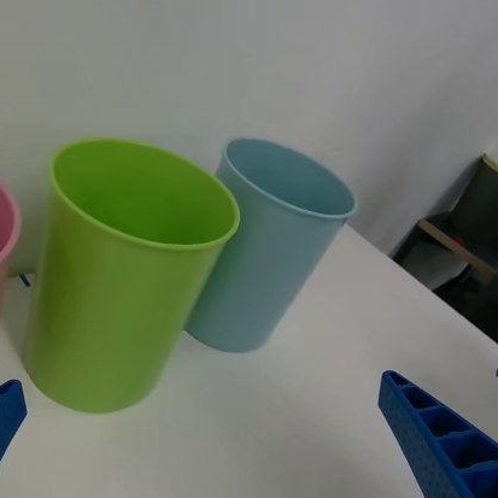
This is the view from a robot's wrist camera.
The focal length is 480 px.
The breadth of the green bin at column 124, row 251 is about 14.0 centimeters.
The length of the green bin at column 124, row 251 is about 26.5 centimeters.
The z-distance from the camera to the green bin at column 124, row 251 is 34.2 centimeters.
